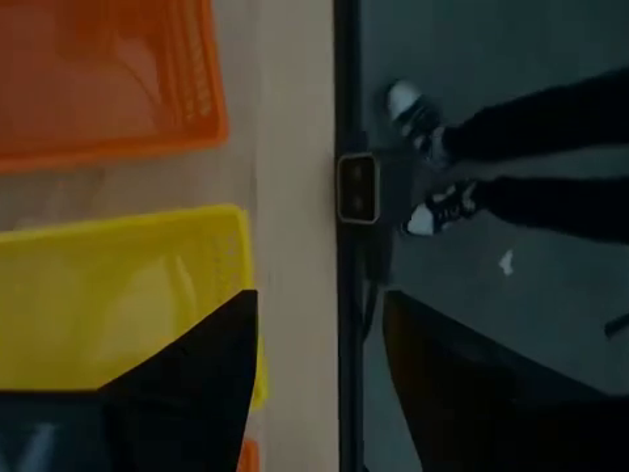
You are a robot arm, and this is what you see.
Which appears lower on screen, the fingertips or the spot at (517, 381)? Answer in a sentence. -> In the image, the spot at (517, 381) appears lower than the fingertips.
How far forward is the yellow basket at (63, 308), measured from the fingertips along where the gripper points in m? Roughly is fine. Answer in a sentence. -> I'd say 0.12m.
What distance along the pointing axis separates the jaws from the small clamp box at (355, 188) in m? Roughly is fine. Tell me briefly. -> The small clamp box at (355, 188): 0.16m.
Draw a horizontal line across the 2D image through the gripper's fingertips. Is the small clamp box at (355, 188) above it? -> Yes.
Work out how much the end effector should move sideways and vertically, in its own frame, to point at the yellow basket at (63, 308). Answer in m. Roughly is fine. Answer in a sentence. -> Shift 0.14m left and 0.06m down.
